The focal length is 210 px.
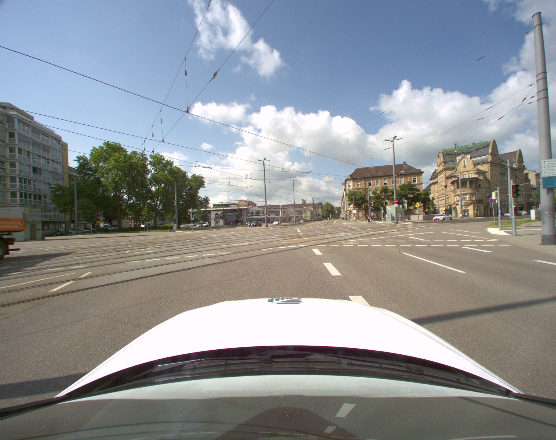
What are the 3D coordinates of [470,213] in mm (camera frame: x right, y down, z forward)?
(59479, -1736, 65430)

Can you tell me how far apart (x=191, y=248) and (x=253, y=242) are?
3756mm

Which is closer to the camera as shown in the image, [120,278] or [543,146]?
[120,278]

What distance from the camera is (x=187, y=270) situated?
20.5 feet

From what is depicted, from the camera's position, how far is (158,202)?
55.1m

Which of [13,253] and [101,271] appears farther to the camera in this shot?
[13,253]

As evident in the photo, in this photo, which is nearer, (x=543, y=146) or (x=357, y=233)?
(x=543, y=146)

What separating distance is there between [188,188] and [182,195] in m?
10.6

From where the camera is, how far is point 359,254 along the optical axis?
8321 mm

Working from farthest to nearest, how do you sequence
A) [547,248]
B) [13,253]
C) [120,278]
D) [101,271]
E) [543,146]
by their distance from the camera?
1. [13,253]
2. [543,146]
3. [547,248]
4. [101,271]
5. [120,278]

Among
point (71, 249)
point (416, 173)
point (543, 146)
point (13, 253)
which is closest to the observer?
point (543, 146)

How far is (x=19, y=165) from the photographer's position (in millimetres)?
38773

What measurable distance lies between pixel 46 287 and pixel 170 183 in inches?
2089

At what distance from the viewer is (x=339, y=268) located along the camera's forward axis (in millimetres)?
6294

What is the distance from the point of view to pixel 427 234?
14.9 metres

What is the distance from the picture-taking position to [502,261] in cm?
665

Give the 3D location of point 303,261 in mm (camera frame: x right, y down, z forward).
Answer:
(746, 1453, 7140)

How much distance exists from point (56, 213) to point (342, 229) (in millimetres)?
62548

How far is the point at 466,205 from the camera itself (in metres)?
65.8

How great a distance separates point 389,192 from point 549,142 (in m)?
64.7

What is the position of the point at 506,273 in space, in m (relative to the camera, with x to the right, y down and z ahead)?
(5.73, 1.37, 5.32)

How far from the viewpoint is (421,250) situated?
351 inches

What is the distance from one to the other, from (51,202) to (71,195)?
10.3 m
